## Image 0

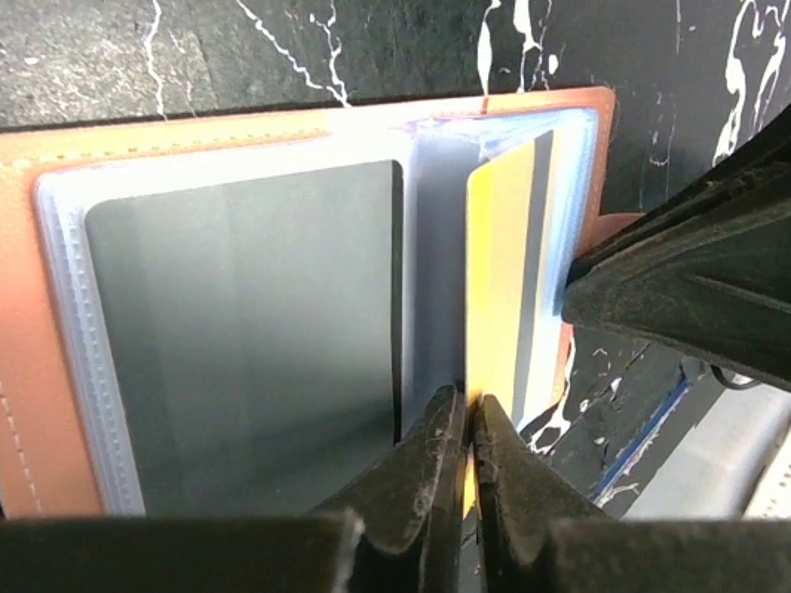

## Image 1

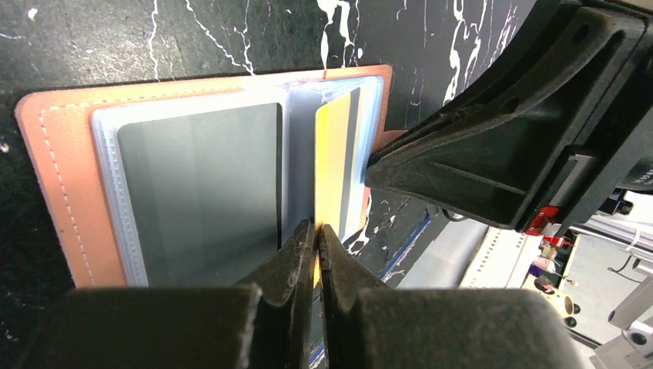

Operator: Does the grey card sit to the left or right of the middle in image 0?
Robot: left
